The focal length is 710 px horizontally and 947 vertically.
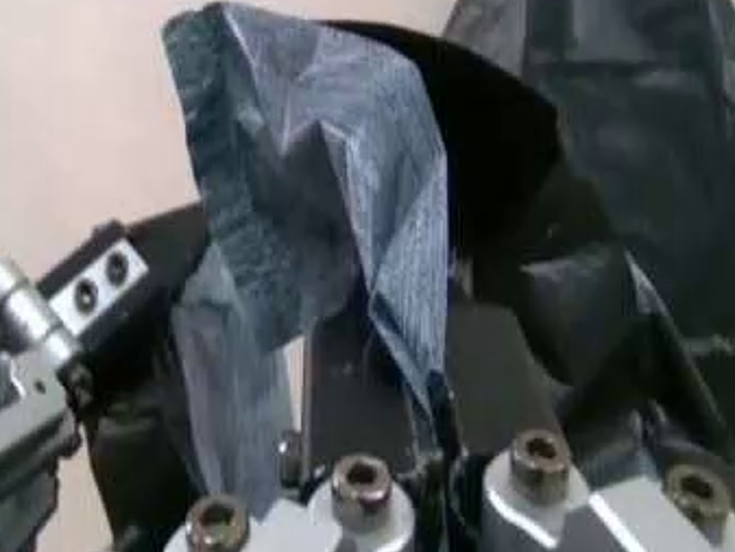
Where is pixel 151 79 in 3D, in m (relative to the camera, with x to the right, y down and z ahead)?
(-0.174, -0.118, 0.565)

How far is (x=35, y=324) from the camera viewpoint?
0.543ft

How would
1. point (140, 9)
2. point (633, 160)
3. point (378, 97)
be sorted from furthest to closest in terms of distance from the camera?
point (140, 9) > point (633, 160) > point (378, 97)

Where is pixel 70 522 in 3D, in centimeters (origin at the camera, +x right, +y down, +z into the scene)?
(-27.1, 16.9, 63.1)

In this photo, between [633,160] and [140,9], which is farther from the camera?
[140,9]

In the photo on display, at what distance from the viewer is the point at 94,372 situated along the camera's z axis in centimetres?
18.1

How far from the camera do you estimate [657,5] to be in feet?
1.313

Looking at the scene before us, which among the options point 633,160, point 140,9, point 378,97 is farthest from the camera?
point 140,9

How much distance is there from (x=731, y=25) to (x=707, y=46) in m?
0.017

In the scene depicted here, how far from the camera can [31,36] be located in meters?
0.608

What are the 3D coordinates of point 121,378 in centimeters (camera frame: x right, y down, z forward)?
(-6.8, 2.1, 19.3)

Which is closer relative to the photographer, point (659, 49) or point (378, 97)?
point (378, 97)

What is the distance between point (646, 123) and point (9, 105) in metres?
0.529

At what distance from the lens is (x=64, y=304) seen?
17.4 cm

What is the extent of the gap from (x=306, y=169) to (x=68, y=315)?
87mm

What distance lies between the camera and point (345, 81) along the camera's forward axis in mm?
113

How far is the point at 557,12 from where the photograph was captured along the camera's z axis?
41.1 cm

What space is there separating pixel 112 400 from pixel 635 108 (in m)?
0.313

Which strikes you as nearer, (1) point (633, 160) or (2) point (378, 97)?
(2) point (378, 97)

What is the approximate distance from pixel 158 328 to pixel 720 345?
311 millimetres

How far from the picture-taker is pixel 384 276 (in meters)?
0.104

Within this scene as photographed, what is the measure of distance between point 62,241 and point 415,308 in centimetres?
58.3

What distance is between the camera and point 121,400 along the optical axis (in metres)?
0.195
